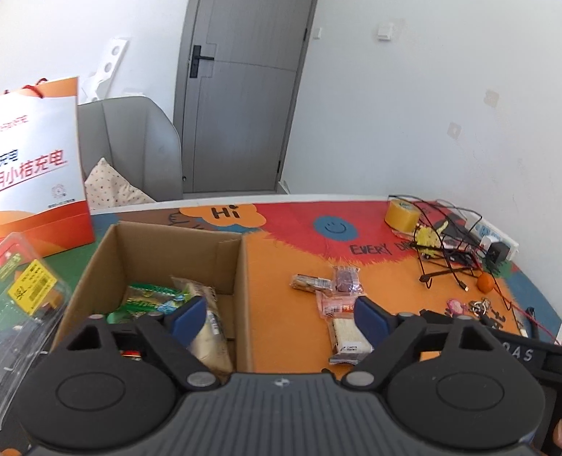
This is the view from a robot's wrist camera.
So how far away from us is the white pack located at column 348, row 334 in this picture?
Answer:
29.6 centimetres.
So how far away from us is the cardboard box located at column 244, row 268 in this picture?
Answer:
24.6 centimetres.
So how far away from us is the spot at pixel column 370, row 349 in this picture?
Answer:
27.5 centimetres.
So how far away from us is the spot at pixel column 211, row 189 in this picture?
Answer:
206.2 centimetres.
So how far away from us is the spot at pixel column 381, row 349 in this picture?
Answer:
7.2 centimetres.
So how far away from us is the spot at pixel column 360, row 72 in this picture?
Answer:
119.8 centimetres.
